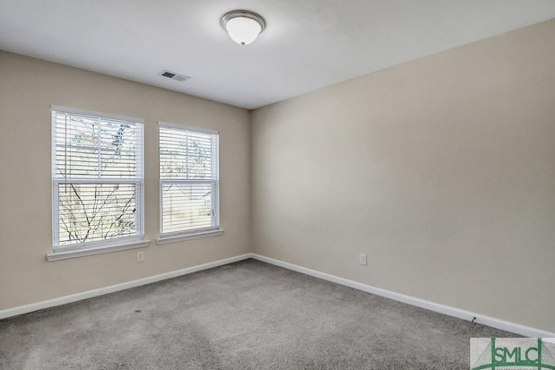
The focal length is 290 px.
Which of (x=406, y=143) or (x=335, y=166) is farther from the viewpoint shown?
(x=335, y=166)

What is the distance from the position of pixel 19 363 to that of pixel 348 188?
3.25 metres

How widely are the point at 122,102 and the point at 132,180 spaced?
36.0 inches

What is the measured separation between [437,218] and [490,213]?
42cm

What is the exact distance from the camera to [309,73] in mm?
3263

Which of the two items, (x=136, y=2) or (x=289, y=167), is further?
(x=289, y=167)

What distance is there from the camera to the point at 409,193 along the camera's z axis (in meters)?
2.98

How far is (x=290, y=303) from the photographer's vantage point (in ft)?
9.80

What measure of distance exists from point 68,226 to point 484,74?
4.26 m

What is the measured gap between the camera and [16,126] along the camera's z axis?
8.84ft

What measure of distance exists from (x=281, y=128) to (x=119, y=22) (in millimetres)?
2463

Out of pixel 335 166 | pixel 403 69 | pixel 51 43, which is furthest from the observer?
pixel 335 166

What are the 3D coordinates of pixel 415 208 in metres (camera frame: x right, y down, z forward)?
(1.39, 0.23, 2.93)

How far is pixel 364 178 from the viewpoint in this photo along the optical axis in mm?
3336

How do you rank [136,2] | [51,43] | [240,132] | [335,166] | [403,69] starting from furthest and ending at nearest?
[240,132]
[335,166]
[403,69]
[51,43]
[136,2]

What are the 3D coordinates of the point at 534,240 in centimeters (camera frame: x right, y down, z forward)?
(203, 44, 230)

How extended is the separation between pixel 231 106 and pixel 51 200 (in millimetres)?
2639

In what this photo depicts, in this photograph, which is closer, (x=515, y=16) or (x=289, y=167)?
(x=515, y=16)

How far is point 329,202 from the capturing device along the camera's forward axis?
3.70 m

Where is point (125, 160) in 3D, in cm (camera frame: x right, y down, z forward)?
(-181, -29, 342)

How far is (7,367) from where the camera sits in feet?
6.27

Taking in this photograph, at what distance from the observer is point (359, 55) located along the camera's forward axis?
2828 millimetres

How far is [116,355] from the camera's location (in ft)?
6.78
